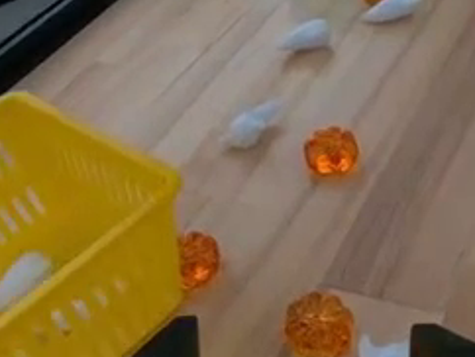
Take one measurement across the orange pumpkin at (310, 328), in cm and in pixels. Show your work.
Actual size ~ 2.3 cm
Edge pixels: (283, 328), (354, 328)
Size in the image = 354 - 283 = 71 px
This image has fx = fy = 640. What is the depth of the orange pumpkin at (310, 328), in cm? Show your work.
Depth = focal length * actual size / size in the image = 640 * 2.3 / 71 = 20.7 cm
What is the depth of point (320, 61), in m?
0.338
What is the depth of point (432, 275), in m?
0.224
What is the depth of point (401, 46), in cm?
33.3
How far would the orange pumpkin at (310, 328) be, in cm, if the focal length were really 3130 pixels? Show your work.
Depth = focal length * actual size / size in the image = 3130 * 2.3 / 71 = 101.4 cm
